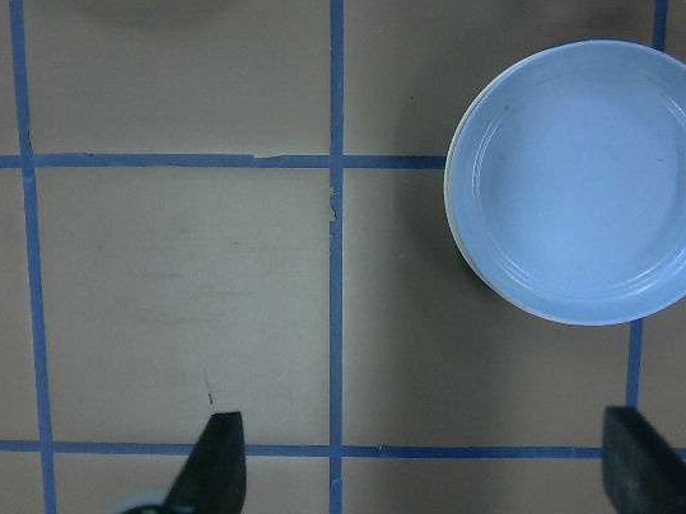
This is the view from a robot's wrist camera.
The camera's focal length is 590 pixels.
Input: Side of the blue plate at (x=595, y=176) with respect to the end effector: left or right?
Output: right
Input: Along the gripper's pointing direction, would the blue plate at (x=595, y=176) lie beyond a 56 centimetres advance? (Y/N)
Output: N
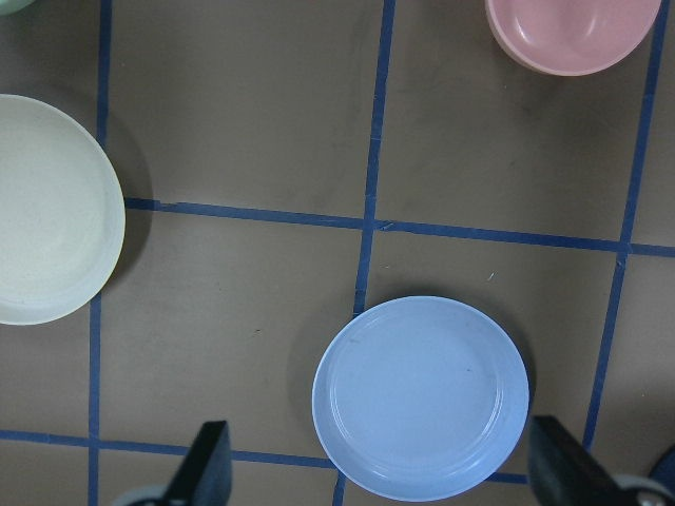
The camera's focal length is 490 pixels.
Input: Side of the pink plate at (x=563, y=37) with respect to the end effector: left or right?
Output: right
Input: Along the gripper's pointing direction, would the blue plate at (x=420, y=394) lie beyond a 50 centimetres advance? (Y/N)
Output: N
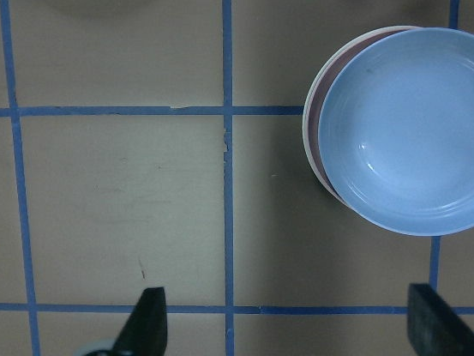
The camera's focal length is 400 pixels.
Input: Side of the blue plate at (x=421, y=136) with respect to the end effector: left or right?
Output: right
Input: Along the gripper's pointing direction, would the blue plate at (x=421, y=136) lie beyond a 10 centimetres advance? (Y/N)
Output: Y
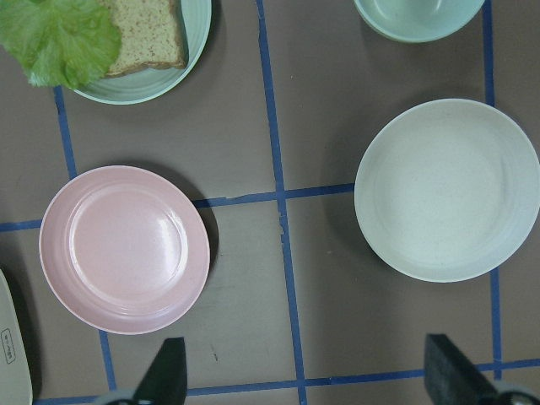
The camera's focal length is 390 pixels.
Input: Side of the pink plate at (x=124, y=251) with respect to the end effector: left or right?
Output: left
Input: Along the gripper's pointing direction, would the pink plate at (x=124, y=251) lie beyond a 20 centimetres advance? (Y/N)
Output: Y
